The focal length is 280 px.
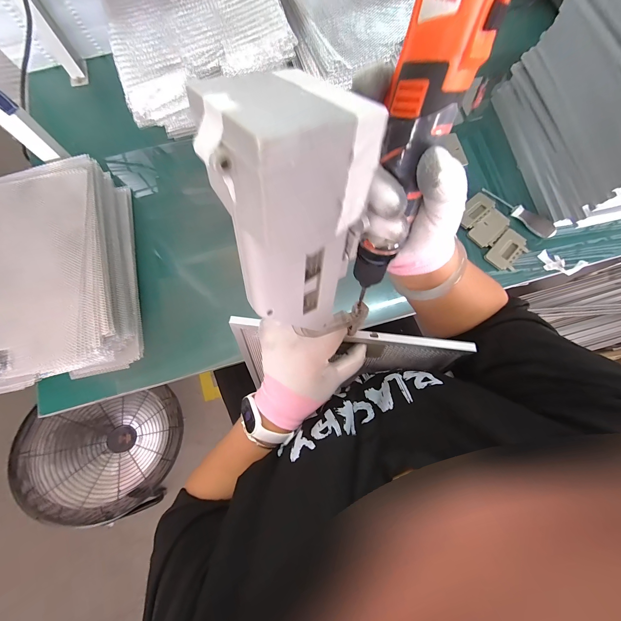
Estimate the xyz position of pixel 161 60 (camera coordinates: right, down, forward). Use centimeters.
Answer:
(-24.2, -40.5, 46.0)

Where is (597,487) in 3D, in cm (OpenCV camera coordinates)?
(18.2, 11.2, 18.0)

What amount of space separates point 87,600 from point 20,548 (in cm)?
40.8

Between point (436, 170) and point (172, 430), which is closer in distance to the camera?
point (436, 170)

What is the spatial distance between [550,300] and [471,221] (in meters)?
0.46

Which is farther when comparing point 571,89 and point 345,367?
point 571,89

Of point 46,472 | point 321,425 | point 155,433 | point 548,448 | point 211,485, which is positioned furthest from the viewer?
point 155,433

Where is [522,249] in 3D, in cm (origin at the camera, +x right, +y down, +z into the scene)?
(41.4, -12.0, 55.5)

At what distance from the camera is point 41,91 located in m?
0.65

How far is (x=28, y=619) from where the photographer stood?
4.134ft

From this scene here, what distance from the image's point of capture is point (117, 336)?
45.2 cm

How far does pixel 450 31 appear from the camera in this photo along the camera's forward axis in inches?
4.77

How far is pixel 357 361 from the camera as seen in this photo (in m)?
0.33

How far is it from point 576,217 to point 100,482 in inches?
51.44

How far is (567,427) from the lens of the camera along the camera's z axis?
8.27 inches

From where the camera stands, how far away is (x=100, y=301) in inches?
16.88

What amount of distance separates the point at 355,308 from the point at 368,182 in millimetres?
171

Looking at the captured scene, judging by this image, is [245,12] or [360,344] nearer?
[360,344]

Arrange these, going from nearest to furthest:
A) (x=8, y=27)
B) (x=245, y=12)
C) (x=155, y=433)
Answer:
(x=245, y=12) → (x=8, y=27) → (x=155, y=433)

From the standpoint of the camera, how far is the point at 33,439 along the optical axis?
2.463 feet

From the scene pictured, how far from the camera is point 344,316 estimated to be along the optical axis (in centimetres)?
28.3

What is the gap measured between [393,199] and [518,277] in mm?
801

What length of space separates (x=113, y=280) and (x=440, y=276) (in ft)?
1.62
